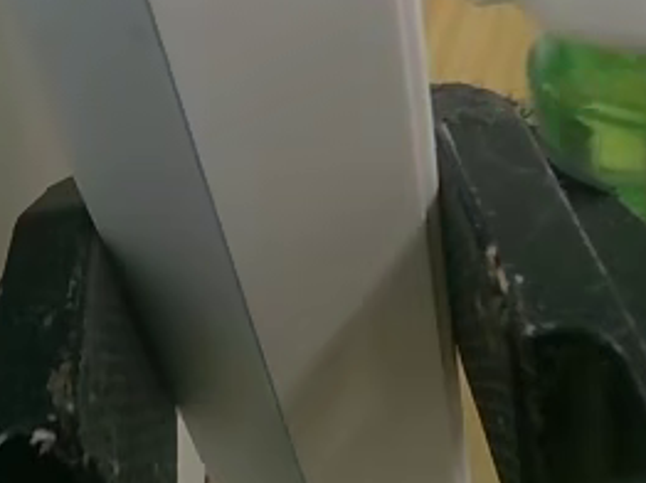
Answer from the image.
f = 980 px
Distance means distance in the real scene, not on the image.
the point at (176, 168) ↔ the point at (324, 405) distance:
2.8 cm
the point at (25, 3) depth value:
6.4 cm
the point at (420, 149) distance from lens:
7.4 cm
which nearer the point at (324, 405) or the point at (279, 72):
the point at (279, 72)
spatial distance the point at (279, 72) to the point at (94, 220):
2.1 cm
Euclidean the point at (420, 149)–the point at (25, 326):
3.2 cm
